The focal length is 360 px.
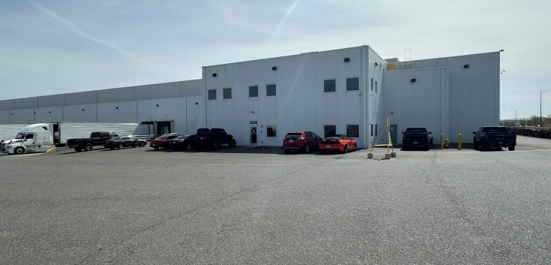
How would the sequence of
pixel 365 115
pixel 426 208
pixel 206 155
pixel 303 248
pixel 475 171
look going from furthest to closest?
1. pixel 365 115
2. pixel 206 155
3. pixel 475 171
4. pixel 426 208
5. pixel 303 248

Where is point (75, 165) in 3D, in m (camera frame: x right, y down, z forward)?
(-10.45, 1.72, 18.95)

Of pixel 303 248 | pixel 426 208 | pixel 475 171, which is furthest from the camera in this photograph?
pixel 475 171

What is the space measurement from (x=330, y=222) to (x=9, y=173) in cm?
1512

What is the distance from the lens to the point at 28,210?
789cm

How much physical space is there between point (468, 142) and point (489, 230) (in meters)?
32.1

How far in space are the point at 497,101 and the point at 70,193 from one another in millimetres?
35117

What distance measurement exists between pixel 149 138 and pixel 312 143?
27.0 m

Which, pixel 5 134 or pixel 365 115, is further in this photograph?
pixel 5 134

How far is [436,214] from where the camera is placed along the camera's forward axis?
6852 mm

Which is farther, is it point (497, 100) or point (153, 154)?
point (497, 100)

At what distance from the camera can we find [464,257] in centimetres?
470

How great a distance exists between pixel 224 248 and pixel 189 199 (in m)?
3.83

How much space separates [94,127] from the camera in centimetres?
3866

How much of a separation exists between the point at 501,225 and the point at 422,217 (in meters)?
1.23

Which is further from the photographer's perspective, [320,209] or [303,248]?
[320,209]

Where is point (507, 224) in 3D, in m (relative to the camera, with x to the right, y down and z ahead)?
(3.88, 1.54, 6.05)

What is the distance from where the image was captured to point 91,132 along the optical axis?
3794 cm

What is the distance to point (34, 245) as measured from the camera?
17.9 ft

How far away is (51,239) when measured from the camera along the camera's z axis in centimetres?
571

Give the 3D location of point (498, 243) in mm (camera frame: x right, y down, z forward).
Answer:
(3171, 1575, 5152)

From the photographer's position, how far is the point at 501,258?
4613 millimetres

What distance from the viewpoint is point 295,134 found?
25344mm
